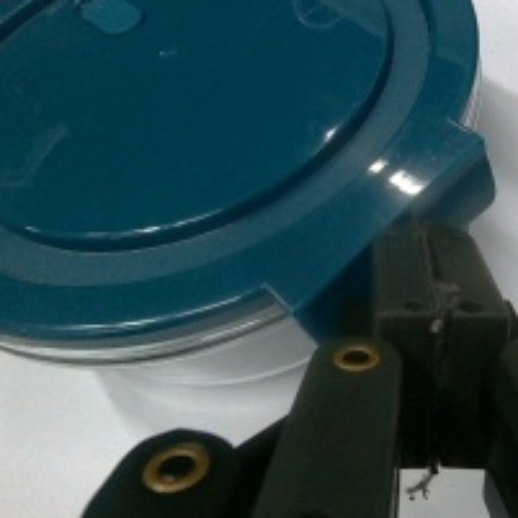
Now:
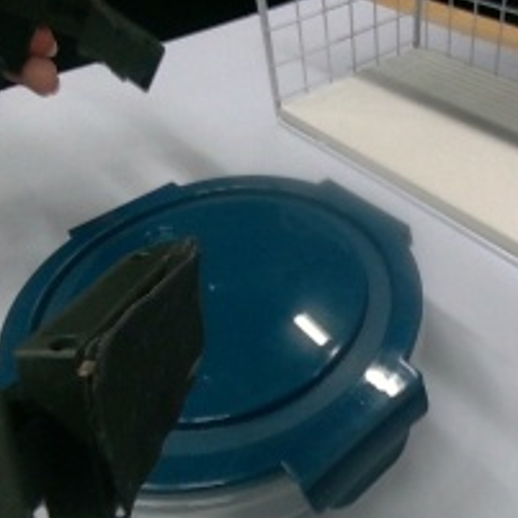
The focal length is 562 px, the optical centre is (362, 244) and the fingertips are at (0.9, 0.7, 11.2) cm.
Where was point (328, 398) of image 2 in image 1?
[336, 185]
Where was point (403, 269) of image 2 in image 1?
out of view
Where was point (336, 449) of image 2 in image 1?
[344, 255]
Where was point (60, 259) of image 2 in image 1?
out of view
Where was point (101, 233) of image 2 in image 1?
[17, 9]
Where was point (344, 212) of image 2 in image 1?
out of view
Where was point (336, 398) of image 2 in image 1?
[347, 184]
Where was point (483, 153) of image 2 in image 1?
out of view
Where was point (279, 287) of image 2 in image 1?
[261, 42]
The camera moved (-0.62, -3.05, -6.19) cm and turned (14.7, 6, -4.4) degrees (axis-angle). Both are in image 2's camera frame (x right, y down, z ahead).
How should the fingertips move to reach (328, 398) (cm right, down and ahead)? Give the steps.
Match in image 1: (336, 185)
Lens distortion: small
Corrected for the turn = (336, 185) rotated by (-14.7, -6, 4.4) degrees = (275, 326)
Disparity in y = 326 - 398 = -72 px
Pixels from centre = 326 - 244 = 82 px
Depth = (focal length * move down - pixels from centre * move ahead) / disparity = (562 * (-3.05) - 82 * (-6.19)) / (-72) = (-1714.1 - (-507.58)) / (-72) = -1206.52 / (-72) = 16.8 cm
Right of the camera = (x - centre x) * depth / focal length = (328 - 362) * 16.8 / 562 = -1.0 cm
Down from the camera = (y - centre y) * depth / focal length = (398 - 244) * 16.8 / 562 = 4.6 cm
Offset = (right, down, depth) - fingertips = (-1.0, 4.6, 16.8) - (0.9, 0.7, 11.2) = (-1.9, 3.9, 5.6) cm
Between the fingers? no
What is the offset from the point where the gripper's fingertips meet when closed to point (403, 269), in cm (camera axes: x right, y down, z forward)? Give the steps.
Match in image 1: out of view, so can't triangulate
Depth: about 20.4 cm
Right of the camera = (x - centre x) * depth / focal length = (403 - 362) * 20.4 / 562 = 1.5 cm
Down from the camera = (y - centre y) * depth / focal length = (269 - 244) * 20.4 / 562 = 0.9 cm
Offset = (right, down, depth) - fingertips = (1.5, 0.9, 20.4) - (0.9, 0.7, 11.2) = (0.6, 0.2, 9.2) cm
Between the fingers? no
